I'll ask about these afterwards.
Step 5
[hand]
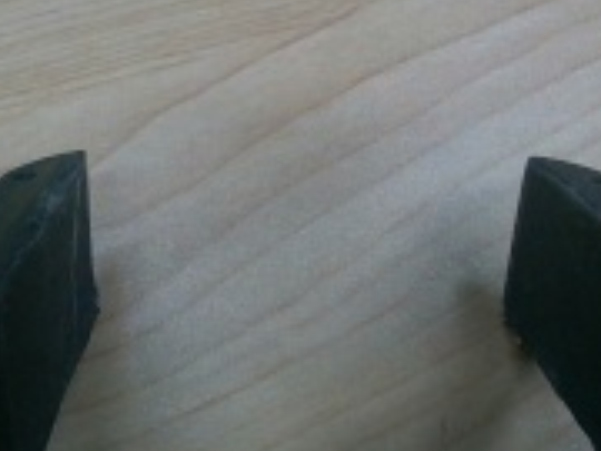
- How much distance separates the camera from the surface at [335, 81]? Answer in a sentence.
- The image puts the surface at [335, 81] at a depth of 12.6 cm.
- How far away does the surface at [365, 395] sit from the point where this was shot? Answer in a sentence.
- The z-distance from the camera to the surface at [365, 395] is 10.3 cm.
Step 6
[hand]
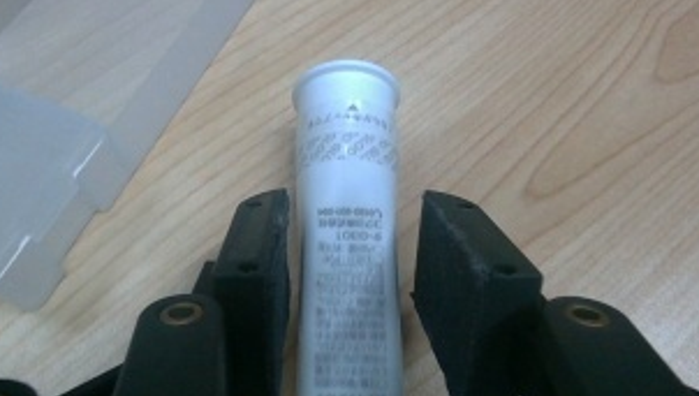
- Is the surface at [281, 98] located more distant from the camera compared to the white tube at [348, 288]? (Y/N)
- Y
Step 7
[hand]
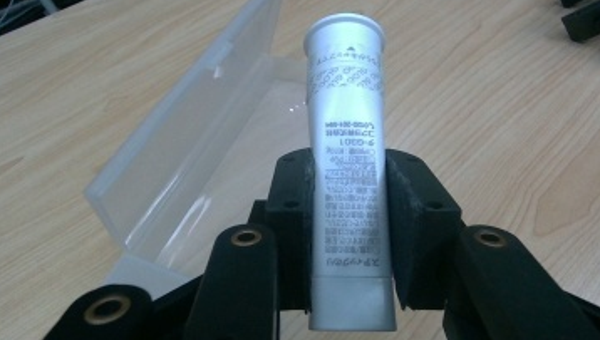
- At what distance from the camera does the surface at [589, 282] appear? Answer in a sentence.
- In camera coordinates, the surface at [589, 282] has a depth of 17.1 cm.
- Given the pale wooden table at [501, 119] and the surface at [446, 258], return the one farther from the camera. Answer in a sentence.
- Of the pale wooden table at [501, 119] and the surface at [446, 258], the one farther from the camera is the pale wooden table at [501, 119].
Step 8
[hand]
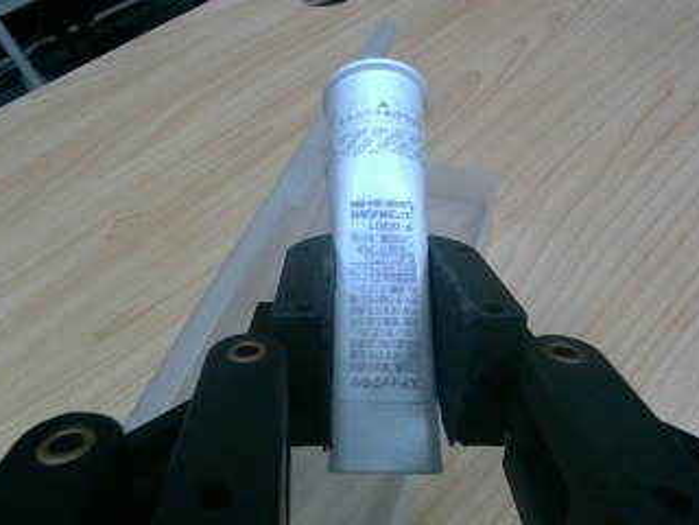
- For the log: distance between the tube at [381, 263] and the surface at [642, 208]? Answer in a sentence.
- The segment joining the tube at [381, 263] and the surface at [642, 208] has a length of 17.5 cm.
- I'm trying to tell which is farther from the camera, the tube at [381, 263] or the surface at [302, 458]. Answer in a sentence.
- From the camera's viewpoint, the farther of the tube at [381, 263] and the surface at [302, 458] is the surface at [302, 458].
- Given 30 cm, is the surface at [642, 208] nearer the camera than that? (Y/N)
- Y
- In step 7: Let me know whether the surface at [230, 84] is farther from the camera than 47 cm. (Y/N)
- N
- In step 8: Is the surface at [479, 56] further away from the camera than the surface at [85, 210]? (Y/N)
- Y
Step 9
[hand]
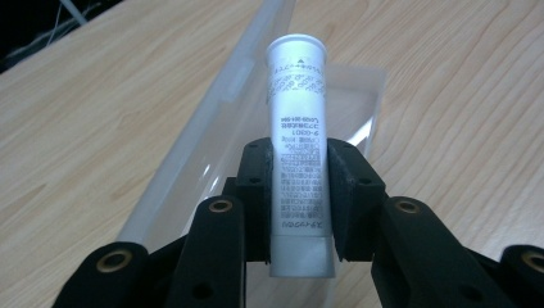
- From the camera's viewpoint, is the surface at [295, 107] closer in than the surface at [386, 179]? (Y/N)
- Y
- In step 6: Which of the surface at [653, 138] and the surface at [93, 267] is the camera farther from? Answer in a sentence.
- Given the surface at [653, 138] and the surface at [93, 267], the farther one from the lens is the surface at [653, 138].
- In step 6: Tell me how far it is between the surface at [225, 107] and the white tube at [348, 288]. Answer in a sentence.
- The direct distance between the surface at [225, 107] and the white tube at [348, 288] works out to 7.6 cm.
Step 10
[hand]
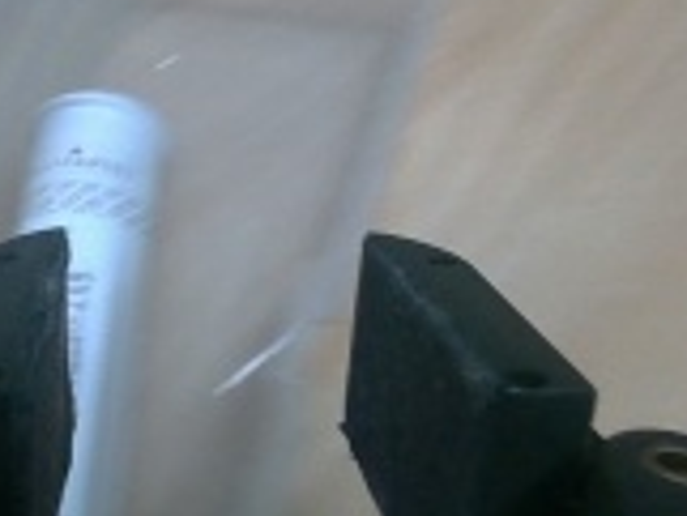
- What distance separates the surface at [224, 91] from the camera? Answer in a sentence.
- The camera is separated from the surface at [224, 91] by 20.0 cm.
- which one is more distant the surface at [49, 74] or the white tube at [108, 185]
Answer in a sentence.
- Between the white tube at [108, 185] and the surface at [49, 74], the one that lies farther from the camera is the surface at [49, 74].
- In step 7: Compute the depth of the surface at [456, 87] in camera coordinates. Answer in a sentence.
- The distance between the lens and the surface at [456, 87] is 25.9 cm.
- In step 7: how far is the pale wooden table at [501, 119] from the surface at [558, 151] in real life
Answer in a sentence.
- The surface at [558, 151] and the pale wooden table at [501, 119] are 3.9 cm apart.
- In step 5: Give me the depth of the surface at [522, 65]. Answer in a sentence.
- From the lens, the surface at [522, 65] is about 13.0 cm away.
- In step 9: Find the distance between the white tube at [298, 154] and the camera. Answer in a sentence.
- The estimated depth of the white tube at [298, 154] from the camera is 9.8 cm.
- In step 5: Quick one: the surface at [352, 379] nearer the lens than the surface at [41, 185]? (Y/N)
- N
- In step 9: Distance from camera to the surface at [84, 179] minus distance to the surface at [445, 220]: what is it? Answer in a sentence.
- Behind the surface at [445, 220], at a greater camera distance, sits the surface at [84, 179], by 6.1 cm.
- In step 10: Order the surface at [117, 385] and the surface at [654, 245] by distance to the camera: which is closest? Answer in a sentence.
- Depth-wise, of the surface at [117, 385] and the surface at [654, 245], the nearer is the surface at [117, 385].
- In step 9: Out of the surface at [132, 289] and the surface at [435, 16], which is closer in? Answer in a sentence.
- Comparing the surface at [132, 289] and the surface at [435, 16], the smaller distance from the camera belongs to the surface at [132, 289].
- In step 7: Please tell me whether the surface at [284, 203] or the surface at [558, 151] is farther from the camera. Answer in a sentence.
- Comparing the surface at [558, 151] and the surface at [284, 203], the more distant object is the surface at [558, 151].
